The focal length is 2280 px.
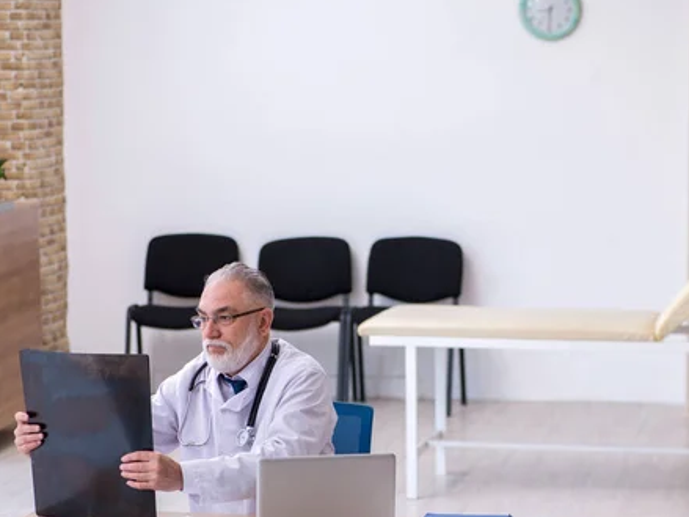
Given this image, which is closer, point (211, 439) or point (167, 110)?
point (211, 439)

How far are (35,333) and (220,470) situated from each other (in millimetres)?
5839

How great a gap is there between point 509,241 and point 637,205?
0.70 meters

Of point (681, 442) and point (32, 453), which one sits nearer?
point (32, 453)

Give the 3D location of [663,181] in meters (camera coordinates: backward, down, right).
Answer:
(-11.38, -0.38, 1.59)

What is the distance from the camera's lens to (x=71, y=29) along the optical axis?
480 inches

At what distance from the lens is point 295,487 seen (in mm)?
4506

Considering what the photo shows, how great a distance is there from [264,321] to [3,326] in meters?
4.92

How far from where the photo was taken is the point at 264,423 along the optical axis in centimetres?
538

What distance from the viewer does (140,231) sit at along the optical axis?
484 inches

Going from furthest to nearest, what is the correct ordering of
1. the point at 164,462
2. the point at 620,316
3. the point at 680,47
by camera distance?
the point at 680,47
the point at 620,316
the point at 164,462

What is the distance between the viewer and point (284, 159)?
39.4 feet

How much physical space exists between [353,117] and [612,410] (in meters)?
2.04

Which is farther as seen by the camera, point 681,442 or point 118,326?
point 118,326

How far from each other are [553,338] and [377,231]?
3.38 meters

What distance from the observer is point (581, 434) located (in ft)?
34.6

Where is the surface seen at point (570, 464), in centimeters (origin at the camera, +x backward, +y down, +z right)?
(-985, 89, 98)

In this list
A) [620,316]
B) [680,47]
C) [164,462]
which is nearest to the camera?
[164,462]

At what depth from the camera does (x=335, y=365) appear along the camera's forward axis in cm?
1217

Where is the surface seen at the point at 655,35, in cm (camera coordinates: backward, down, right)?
(-1126, -110, 153)

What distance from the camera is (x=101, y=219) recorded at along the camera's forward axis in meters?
12.3

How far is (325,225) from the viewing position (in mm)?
12010

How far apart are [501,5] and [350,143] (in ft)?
3.57
